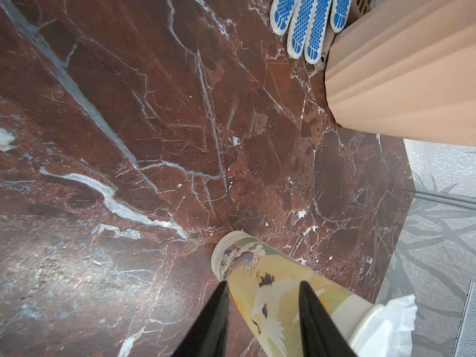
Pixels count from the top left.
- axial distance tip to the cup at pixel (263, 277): 0.058 metres.
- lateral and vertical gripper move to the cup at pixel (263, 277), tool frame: Right: 0.001 metres, down: 0.064 metres.
